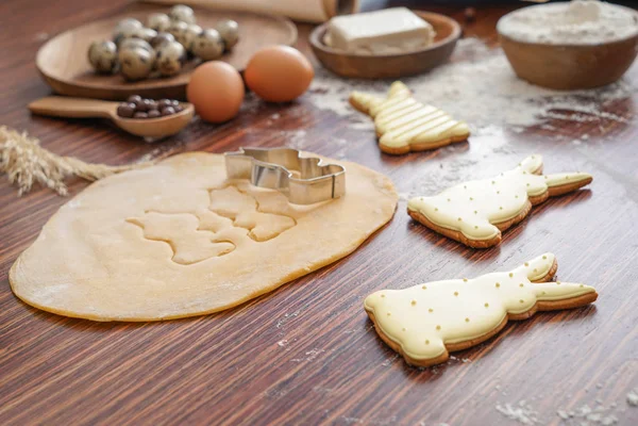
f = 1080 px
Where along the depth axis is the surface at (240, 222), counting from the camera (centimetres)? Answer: ~77.3 centimetres
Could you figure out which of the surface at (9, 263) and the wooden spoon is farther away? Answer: The wooden spoon
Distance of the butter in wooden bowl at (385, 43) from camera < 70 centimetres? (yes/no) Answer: No
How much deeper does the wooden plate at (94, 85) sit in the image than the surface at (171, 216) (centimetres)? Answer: ~15.2 centimetres
